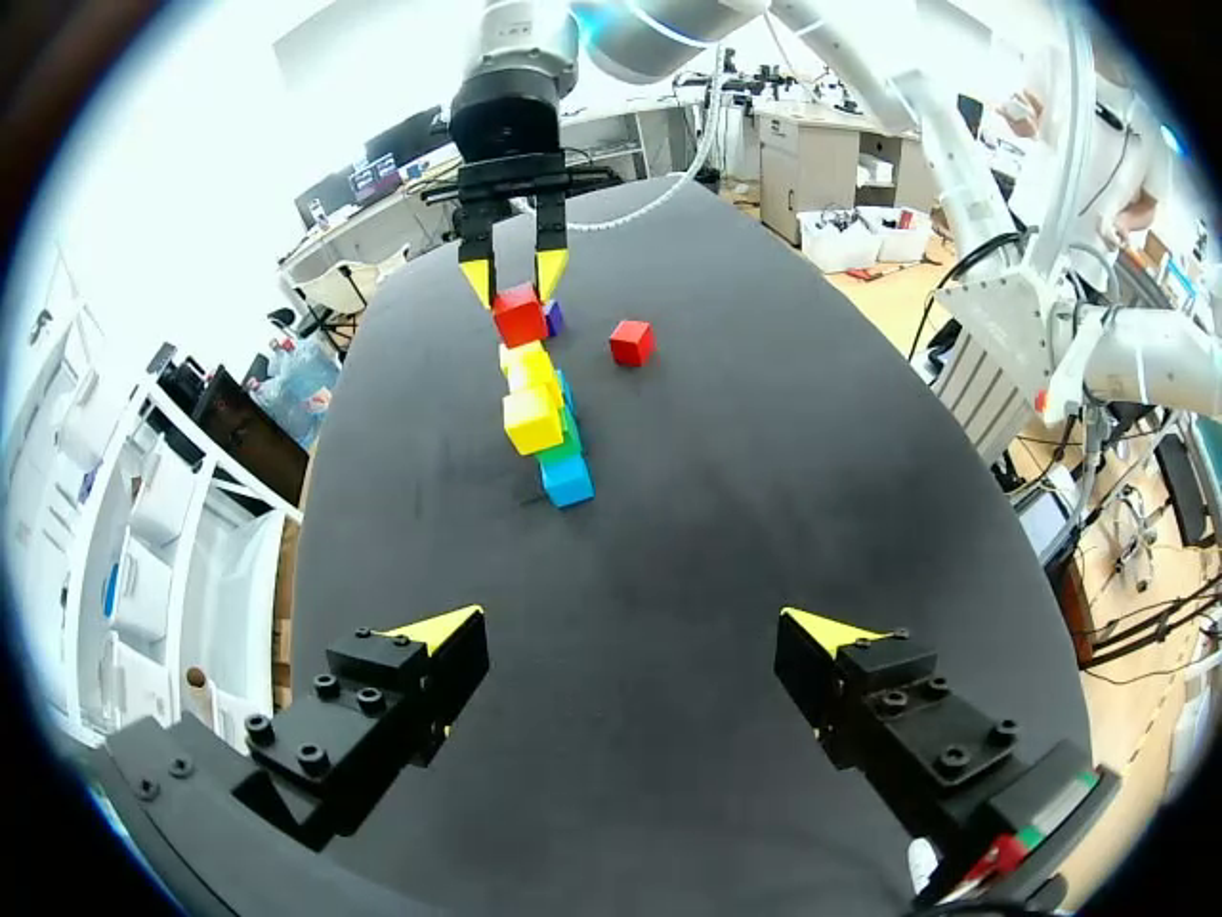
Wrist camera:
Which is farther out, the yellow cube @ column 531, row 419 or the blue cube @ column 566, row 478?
The blue cube is the more distant one.
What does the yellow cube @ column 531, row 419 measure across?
It measures about 1.4 inches.
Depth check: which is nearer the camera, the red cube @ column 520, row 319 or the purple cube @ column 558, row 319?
Closer: the red cube
